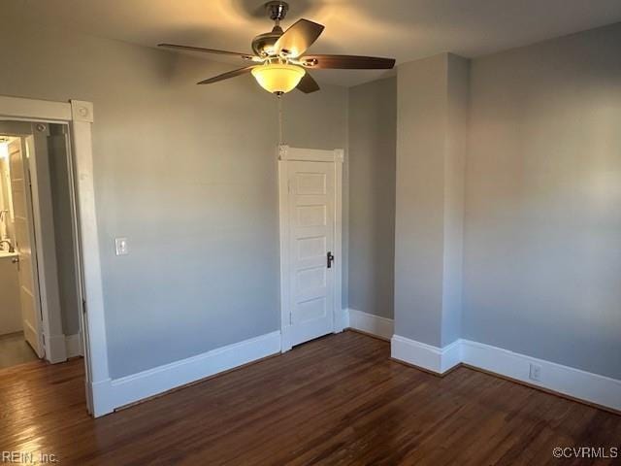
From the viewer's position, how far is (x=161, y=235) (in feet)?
10.7

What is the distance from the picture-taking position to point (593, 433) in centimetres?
275

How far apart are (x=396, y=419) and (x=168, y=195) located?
7.83 ft

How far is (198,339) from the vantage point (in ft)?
11.7

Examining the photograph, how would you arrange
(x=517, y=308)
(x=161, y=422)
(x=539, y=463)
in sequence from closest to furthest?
(x=539, y=463) → (x=161, y=422) → (x=517, y=308)

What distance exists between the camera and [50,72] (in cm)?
268

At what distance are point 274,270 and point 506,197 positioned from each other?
85.6 inches

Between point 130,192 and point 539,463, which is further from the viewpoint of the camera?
point 130,192

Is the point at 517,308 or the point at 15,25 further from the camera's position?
the point at 517,308

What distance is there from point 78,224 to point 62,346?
1.84 metres

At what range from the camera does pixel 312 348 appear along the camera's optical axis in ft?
14.1

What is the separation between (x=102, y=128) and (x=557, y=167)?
3.34 metres

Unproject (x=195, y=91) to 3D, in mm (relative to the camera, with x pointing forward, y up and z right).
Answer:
(3371, 1141, -929)

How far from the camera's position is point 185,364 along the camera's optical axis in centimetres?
349

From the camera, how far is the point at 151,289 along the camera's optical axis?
128 inches

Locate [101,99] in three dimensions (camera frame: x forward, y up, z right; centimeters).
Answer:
(291, 93, -146)

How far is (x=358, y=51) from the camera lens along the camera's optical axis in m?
3.24

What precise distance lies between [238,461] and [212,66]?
2.94m

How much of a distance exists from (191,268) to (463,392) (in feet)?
7.91

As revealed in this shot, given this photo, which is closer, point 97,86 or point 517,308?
point 97,86

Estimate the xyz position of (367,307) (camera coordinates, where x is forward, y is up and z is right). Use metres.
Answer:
(4.66, -0.83, 0.63)

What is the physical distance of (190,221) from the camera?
3430 millimetres

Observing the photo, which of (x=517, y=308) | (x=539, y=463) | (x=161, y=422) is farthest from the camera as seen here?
(x=517, y=308)
